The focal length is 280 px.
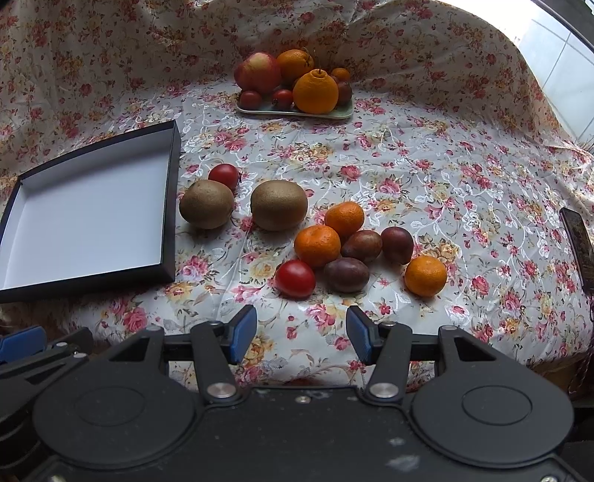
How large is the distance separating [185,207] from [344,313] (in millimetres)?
181

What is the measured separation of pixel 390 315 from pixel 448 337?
0.162 metres

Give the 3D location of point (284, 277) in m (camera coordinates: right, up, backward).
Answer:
(-0.018, -0.029, -0.241)

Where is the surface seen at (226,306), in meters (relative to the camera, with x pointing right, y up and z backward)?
(-0.068, -0.055, -0.230)

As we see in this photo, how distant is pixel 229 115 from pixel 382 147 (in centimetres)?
23.3

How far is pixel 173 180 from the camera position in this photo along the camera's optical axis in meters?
0.287

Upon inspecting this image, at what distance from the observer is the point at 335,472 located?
1.37 inches

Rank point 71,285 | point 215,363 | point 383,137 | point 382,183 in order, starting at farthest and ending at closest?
1. point 383,137
2. point 382,183
3. point 71,285
4. point 215,363

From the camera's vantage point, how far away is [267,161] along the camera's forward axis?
0.333 meters

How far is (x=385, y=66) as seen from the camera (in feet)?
1.364

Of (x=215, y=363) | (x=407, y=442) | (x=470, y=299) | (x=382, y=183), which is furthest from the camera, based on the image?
(x=382, y=183)

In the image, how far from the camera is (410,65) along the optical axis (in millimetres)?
403

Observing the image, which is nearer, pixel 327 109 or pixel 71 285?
pixel 71 285

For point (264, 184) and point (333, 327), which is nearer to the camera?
point (333, 327)

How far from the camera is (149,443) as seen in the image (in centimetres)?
3.6

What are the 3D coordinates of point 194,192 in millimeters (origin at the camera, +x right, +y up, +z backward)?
(-107, 49, -253)

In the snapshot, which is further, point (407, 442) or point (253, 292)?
point (253, 292)

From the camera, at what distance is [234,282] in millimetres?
250

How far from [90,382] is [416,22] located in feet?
1.897

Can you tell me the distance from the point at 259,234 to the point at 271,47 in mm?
364

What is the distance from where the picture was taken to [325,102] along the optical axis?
36.0 cm

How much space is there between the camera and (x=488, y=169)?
0.365 m

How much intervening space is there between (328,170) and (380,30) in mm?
302
